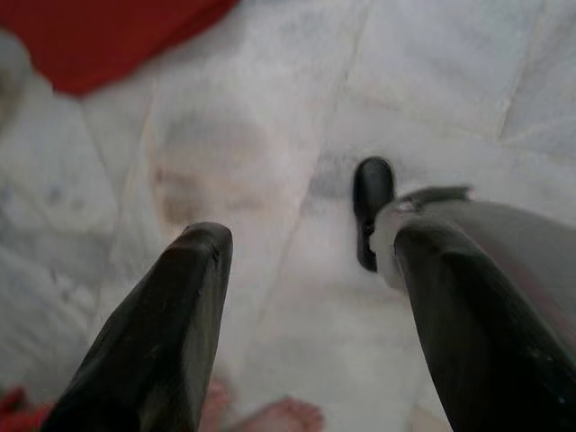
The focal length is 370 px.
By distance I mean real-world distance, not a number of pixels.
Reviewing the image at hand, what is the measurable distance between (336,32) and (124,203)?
484mm

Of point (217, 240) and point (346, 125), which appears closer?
point (217, 240)

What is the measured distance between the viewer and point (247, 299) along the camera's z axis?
67.3 cm

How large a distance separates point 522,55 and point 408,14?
198 millimetres

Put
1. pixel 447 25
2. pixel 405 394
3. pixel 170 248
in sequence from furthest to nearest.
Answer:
pixel 405 394 → pixel 447 25 → pixel 170 248

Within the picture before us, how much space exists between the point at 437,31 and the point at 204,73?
0.397 meters

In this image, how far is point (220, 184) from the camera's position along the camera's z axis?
651mm

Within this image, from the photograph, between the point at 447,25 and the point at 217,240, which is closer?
the point at 217,240

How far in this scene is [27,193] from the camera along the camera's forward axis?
0.688 metres

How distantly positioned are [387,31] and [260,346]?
0.601 meters

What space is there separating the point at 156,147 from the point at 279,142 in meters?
0.224

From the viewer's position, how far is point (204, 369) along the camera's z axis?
0.075 m

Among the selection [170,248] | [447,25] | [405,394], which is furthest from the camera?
[405,394]

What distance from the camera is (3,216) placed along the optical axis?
69.8 cm

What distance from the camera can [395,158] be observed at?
2.029 ft

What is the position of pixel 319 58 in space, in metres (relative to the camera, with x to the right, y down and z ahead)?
(0.051, -0.261, 0.611)

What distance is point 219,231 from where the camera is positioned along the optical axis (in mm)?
93

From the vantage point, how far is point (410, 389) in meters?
0.672

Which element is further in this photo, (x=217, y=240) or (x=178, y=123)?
(x=178, y=123)

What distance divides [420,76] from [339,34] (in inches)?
5.97

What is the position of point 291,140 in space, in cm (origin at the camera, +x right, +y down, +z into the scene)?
(0.4, -12.6, 62.9)

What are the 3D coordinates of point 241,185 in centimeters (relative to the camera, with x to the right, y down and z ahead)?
(-8.4, -4.9, 64.7)

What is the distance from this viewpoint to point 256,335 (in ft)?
2.237
